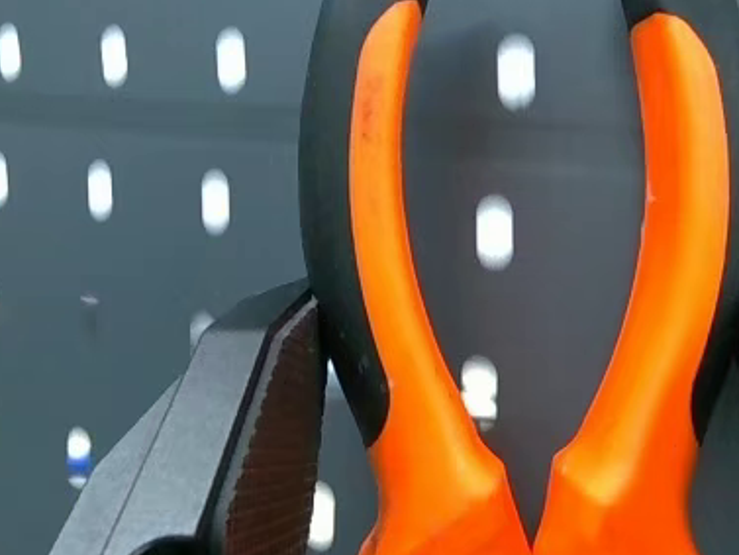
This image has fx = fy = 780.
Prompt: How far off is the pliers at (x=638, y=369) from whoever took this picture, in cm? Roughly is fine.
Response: approx. 9 centimeters

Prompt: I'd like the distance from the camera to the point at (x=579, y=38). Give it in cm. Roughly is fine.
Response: approx. 11 centimeters

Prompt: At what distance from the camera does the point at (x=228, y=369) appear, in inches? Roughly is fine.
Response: approx. 3 inches

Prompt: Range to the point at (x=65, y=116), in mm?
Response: approx. 137 millimeters

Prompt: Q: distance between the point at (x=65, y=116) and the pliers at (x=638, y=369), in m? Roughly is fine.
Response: approx. 0.10 meters

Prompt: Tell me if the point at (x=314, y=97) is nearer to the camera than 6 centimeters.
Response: no

